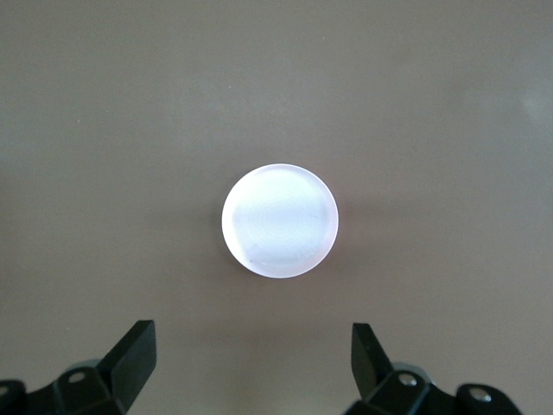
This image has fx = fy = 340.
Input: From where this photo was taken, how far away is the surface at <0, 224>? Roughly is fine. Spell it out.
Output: fifty-four centimetres
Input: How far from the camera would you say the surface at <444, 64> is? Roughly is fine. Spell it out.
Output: fifty-one centimetres
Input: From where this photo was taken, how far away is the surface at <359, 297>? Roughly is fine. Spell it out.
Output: fifty-seven centimetres
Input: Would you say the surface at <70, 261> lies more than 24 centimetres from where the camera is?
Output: yes
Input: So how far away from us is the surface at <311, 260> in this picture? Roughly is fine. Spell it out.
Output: fifty-five centimetres
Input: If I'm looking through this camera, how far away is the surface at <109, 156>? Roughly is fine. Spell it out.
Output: fifty-two centimetres
